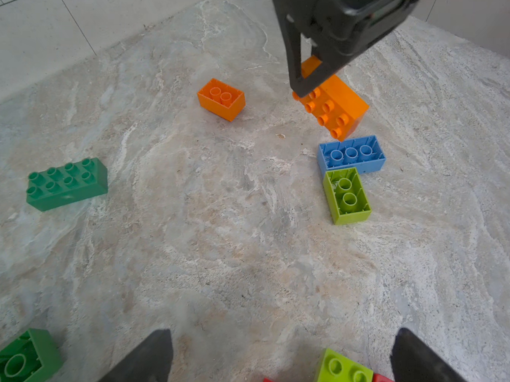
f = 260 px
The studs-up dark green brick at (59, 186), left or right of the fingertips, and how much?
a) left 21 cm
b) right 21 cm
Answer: a
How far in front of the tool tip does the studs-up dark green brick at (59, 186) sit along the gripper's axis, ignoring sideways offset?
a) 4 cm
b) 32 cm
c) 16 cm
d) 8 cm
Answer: c
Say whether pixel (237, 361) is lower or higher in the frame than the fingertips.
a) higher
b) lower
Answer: b
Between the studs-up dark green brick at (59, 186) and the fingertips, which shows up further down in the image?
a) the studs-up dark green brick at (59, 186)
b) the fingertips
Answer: b
